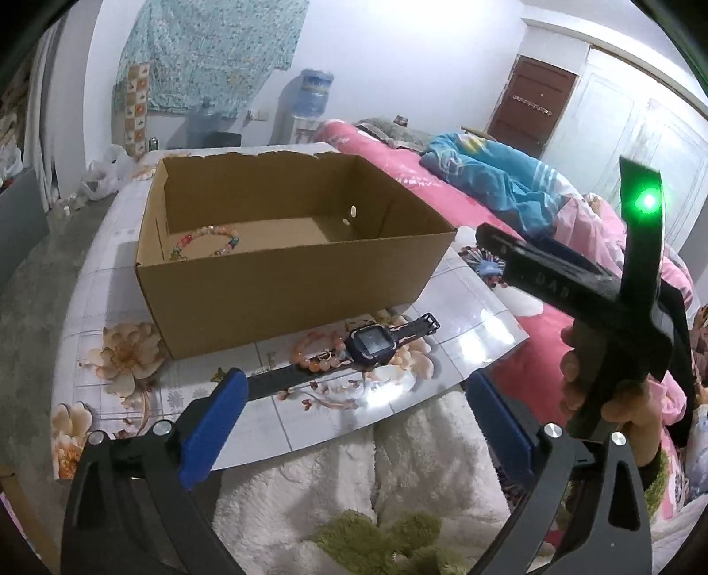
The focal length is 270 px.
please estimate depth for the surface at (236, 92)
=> 57 in.
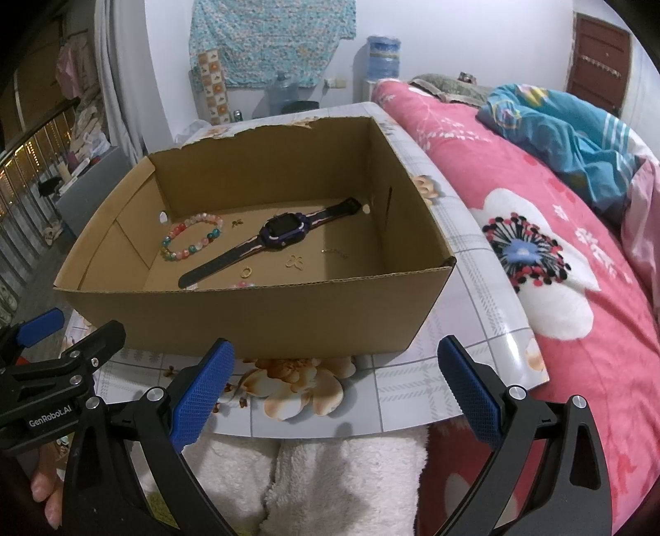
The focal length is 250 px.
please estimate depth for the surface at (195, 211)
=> 13 in.
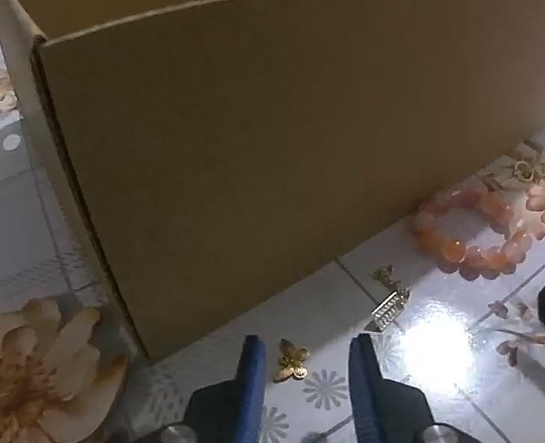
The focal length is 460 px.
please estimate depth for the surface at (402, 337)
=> 6 in.
